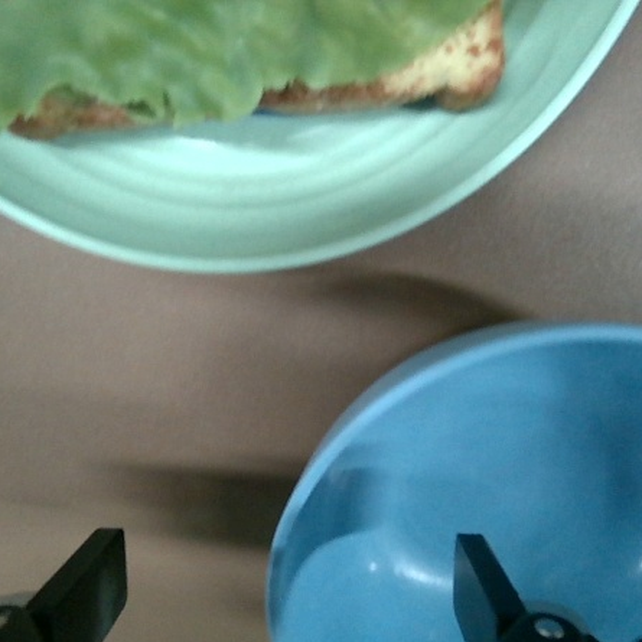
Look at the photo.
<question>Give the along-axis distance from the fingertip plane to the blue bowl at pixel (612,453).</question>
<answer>~0.4 inches</answer>
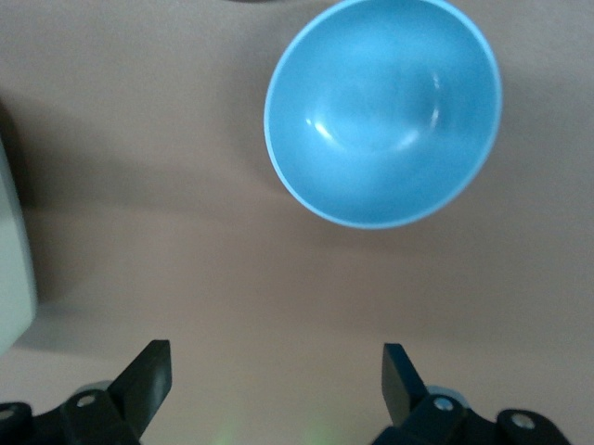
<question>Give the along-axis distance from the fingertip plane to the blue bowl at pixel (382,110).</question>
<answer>~4.0 inches</answer>
